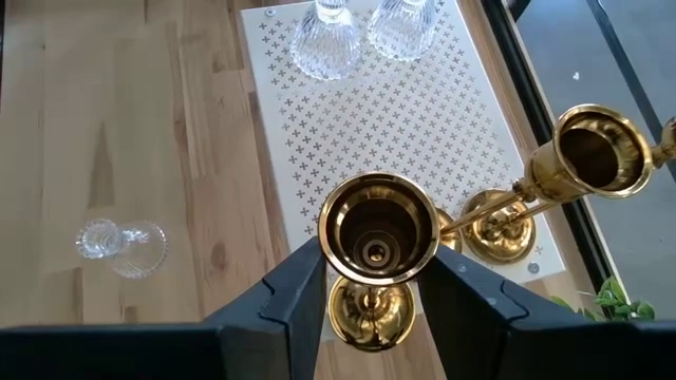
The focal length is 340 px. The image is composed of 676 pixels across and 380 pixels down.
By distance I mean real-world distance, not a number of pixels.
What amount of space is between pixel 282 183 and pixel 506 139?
8.54 inches

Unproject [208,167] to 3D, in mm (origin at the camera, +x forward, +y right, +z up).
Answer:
(450, -178, 30)

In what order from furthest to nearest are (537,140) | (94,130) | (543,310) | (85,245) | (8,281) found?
(537,140) > (94,130) > (8,281) > (85,245) > (543,310)

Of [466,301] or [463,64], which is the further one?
[463,64]

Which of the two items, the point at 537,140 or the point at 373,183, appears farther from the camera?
the point at 537,140

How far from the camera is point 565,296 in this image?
44.7 cm

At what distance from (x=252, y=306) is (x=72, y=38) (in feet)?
2.00

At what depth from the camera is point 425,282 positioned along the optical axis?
95 mm

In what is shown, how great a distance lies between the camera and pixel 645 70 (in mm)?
1680

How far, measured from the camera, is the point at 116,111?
461mm

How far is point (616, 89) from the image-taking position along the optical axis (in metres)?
1.62

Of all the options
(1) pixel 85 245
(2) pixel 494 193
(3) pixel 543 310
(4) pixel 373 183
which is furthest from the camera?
(1) pixel 85 245

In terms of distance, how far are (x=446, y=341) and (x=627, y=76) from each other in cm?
215.5

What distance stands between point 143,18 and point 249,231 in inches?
14.36

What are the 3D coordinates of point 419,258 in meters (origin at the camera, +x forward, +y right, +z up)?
(0.098, 0.022, -0.019)

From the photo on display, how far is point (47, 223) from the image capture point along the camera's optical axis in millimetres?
411

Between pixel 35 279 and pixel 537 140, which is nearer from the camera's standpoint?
pixel 35 279

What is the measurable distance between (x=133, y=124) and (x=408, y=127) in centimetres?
37.0

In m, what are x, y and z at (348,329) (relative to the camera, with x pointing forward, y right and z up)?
(0.253, 0.003, -0.104)

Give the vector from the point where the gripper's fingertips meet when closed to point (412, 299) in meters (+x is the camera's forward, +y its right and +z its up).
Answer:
(0.154, 0.042, -0.066)

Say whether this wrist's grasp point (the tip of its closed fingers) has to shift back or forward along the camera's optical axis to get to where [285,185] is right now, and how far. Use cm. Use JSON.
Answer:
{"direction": "forward", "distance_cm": 18.4}

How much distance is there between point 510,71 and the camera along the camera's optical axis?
54.1 cm

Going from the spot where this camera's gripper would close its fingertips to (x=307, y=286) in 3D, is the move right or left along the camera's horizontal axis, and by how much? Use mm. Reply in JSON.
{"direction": "left", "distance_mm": 18}

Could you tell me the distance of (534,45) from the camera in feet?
5.27

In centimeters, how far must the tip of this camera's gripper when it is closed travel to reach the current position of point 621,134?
8.9

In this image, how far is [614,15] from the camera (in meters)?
1.76

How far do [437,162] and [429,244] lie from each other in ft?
0.77
